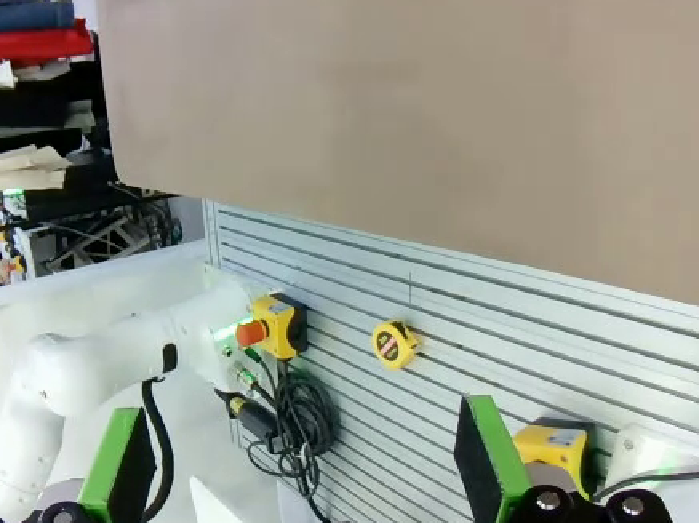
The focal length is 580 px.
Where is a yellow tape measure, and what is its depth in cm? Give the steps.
Location: (395, 344)
Endpoints: (377, 327), (410, 360)
Size in the image = √((410 − 377)² + (360 − 327)²) = 47 px
Physical size ≈ 6.0 cm
Distance from the camera = focal length × physical size ÷ size in the image = 580 × 6.0 ÷ 47 = 74.0 cm
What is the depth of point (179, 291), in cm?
219.8
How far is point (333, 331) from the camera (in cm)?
84.9
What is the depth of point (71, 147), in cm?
181.1
